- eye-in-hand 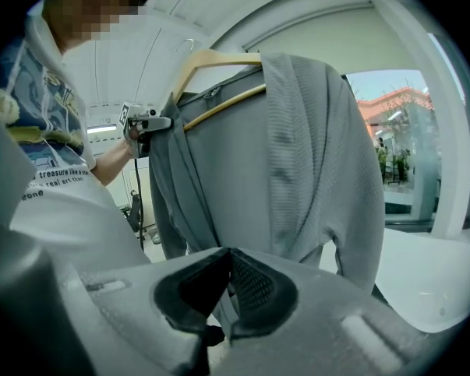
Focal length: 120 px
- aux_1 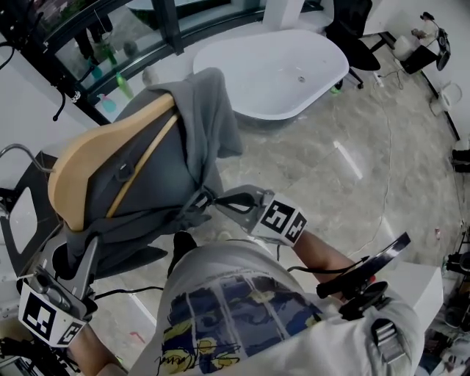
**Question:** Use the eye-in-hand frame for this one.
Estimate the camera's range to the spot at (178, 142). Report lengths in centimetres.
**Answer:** Maybe 21.8 centimetres.

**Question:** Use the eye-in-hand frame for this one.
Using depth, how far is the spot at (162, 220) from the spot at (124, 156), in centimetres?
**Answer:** The distance is about 22.6 centimetres.

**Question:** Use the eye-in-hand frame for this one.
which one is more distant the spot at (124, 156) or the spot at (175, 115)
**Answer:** That's the spot at (124, 156).

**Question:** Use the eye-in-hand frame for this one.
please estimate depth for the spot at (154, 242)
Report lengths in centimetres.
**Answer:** Roughly 186.5 centimetres.

